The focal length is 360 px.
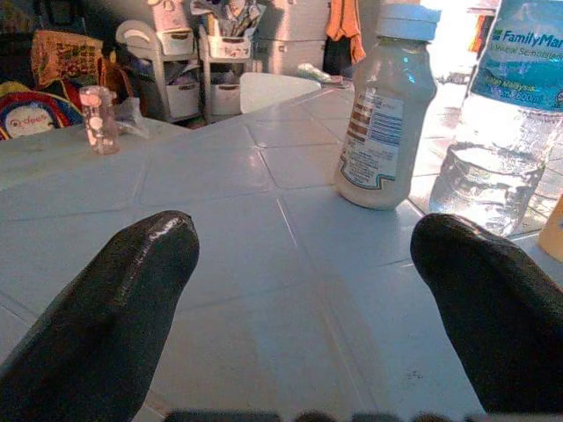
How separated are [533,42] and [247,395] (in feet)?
0.730

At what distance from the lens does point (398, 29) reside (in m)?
0.224

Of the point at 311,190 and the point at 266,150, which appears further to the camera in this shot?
the point at 266,150

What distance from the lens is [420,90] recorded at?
237 millimetres

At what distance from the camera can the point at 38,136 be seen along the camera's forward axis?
108.5cm

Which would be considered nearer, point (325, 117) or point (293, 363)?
point (293, 363)

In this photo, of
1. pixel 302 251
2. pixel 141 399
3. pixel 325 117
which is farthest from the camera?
pixel 325 117

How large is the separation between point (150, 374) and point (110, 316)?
0.075 ft

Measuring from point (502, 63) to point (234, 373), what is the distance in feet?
0.711

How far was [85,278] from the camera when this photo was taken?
6.6cm

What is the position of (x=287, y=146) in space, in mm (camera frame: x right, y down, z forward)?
(4, -71, 402)

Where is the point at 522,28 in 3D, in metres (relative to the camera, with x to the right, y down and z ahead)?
(0.129, -0.098, 0.192)

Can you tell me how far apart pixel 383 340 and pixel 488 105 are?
0.155 m

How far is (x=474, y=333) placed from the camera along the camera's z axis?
3.04 inches

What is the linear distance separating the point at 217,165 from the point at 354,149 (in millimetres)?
134

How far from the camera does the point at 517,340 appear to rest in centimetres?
6.6

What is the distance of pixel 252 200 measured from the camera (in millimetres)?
277

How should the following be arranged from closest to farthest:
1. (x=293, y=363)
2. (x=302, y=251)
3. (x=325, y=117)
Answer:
(x=293, y=363)
(x=302, y=251)
(x=325, y=117)

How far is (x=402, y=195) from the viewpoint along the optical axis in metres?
0.272

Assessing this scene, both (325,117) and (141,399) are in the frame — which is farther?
(325,117)

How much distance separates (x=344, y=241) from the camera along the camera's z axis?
237 millimetres

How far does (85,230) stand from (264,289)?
122 millimetres

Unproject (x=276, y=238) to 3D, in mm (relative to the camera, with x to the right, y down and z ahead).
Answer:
(-4, 19, 234)
